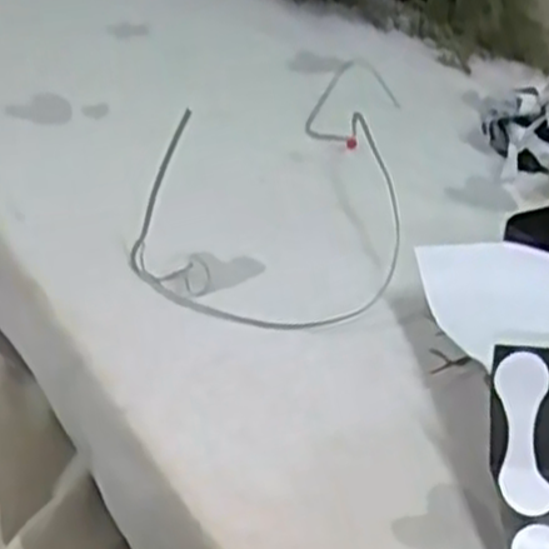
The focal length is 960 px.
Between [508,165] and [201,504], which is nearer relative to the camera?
[201,504]

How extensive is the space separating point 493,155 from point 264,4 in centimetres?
35.5

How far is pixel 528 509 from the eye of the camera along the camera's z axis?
0.403 m

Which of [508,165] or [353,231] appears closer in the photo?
[353,231]

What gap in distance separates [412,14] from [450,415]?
550mm

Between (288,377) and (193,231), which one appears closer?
(288,377)

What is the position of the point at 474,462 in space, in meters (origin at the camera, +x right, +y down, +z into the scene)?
(0.094, 0.088, 0.444)

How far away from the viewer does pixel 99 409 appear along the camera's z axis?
492mm

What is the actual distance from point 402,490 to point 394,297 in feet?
0.451

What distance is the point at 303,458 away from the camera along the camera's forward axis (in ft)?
1.462

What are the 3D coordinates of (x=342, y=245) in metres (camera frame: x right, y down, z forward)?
(0.041, -0.017, 0.584)

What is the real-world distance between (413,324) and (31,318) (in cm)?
21.7

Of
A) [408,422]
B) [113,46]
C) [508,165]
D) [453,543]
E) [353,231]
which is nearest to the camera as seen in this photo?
[453,543]

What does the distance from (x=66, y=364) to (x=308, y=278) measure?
147 millimetres

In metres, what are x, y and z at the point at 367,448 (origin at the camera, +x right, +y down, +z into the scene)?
(0.044, 0.083, 0.451)

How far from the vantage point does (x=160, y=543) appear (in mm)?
452

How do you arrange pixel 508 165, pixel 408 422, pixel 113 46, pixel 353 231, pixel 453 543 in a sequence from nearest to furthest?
1. pixel 453 543
2. pixel 408 422
3. pixel 353 231
4. pixel 508 165
5. pixel 113 46

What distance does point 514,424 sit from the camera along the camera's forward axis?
0.427 m

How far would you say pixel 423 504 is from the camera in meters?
0.427

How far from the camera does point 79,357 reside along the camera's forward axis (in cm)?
52.0

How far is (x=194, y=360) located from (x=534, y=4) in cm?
58.8

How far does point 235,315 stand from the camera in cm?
53.1

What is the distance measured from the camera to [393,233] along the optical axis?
58.3cm
